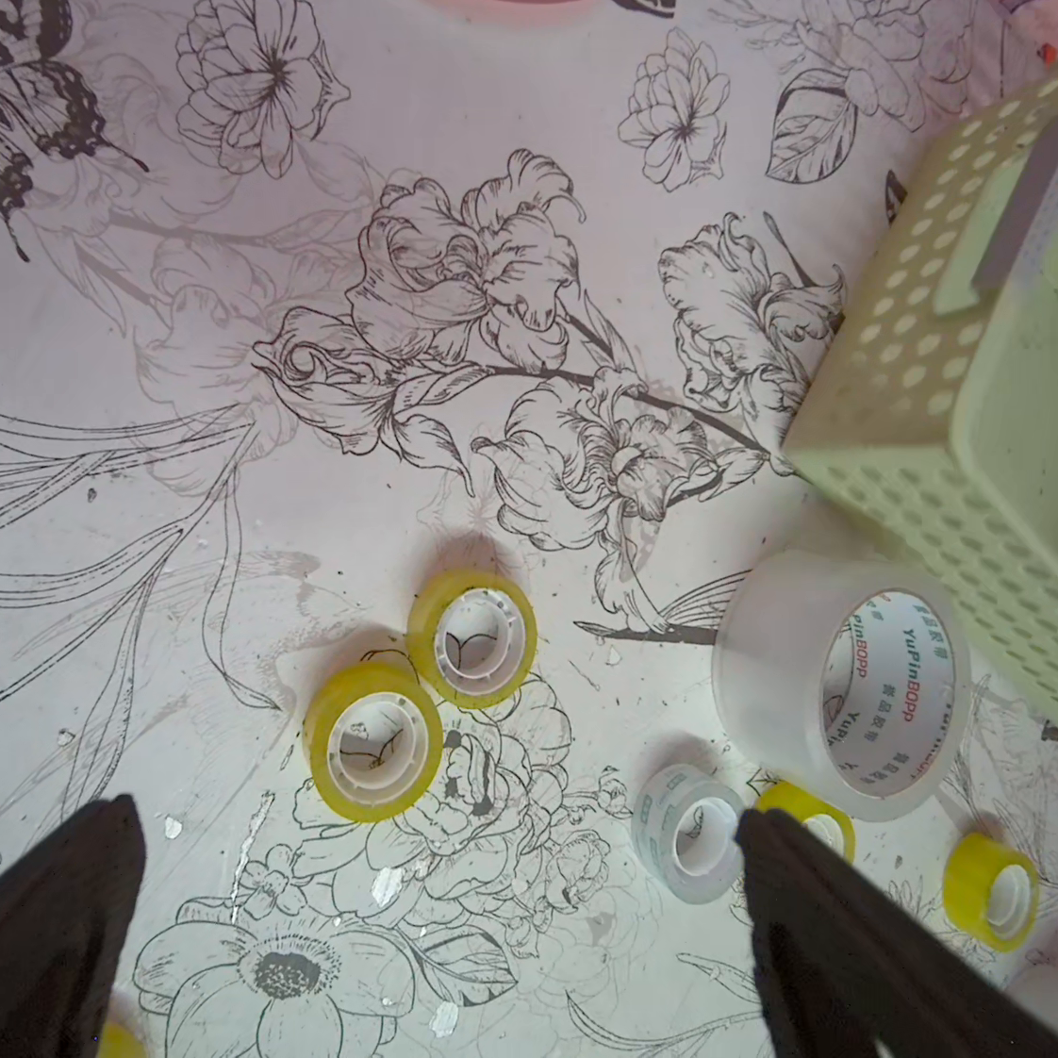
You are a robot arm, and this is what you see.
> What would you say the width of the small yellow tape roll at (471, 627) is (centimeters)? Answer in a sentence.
The small yellow tape roll at (471, 627) has a width of 4.9 centimeters.
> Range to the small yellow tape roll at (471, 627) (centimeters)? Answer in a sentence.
The estimated depth of the small yellow tape roll at (471, 627) from the camera is 24.6 centimeters.
